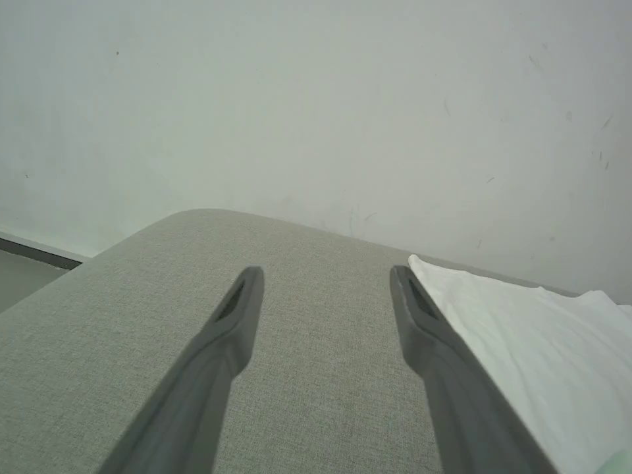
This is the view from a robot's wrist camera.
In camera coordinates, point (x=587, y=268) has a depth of 59.4cm.
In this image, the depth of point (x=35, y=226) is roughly 92.0cm.
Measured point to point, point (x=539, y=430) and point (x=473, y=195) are 43.6cm apart.
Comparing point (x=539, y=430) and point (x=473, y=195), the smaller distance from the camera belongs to point (x=539, y=430).
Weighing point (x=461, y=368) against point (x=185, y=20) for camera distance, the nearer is point (x=461, y=368).
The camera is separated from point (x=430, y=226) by 63.8cm.
